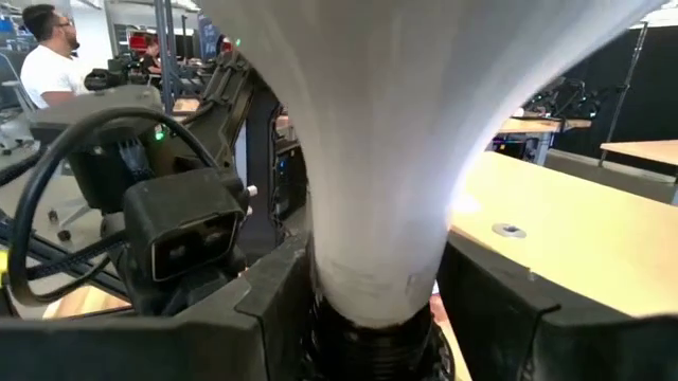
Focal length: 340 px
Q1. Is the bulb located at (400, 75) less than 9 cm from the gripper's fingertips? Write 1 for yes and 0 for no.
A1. 1

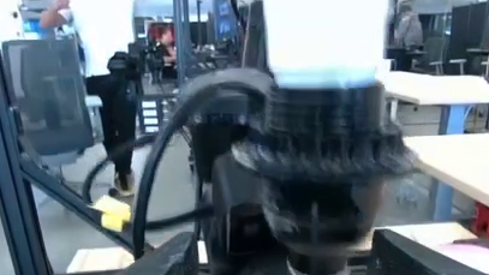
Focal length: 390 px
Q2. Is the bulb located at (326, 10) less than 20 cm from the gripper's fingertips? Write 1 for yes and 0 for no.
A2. 1

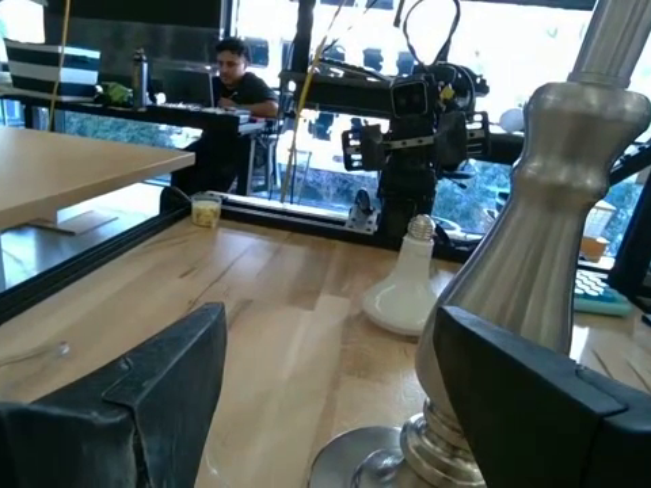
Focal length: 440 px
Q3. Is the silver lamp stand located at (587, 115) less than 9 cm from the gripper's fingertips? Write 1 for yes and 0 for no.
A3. 0

